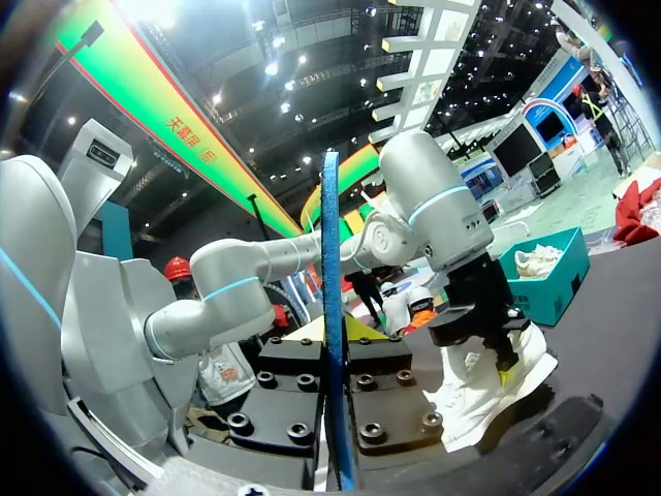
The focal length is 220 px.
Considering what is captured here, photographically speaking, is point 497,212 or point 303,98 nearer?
point 303,98

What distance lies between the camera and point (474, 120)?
7440 millimetres

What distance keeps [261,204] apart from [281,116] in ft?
10.72

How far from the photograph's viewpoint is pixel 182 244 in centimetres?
664.4

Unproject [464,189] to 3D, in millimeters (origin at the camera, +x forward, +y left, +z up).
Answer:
(229, -161, 60)

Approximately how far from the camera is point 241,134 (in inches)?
213.32

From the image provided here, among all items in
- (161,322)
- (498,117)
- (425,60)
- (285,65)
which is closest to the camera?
(161,322)

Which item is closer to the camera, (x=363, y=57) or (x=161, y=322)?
(x=161, y=322)

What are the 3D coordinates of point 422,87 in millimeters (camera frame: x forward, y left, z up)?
(5506, -2954, 4964)

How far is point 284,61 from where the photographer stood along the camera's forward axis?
4.01 m

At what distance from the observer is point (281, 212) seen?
8.16 metres

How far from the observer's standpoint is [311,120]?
238.57 inches

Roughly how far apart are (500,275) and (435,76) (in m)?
7.87

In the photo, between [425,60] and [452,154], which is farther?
[452,154]

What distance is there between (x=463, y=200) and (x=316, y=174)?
330.30 inches

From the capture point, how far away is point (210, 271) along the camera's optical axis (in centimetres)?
34.0

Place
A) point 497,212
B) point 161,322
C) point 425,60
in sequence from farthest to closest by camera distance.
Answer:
point 497,212 → point 425,60 → point 161,322

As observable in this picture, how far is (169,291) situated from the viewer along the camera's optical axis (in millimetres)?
460

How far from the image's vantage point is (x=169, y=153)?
163.37 inches

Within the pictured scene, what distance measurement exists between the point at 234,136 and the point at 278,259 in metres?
6.36

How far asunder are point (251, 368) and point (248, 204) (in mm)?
7077

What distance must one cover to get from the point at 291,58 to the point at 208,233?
6.33m

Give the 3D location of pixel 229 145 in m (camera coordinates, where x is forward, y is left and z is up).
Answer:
(4.991, 2.745, 2.477)
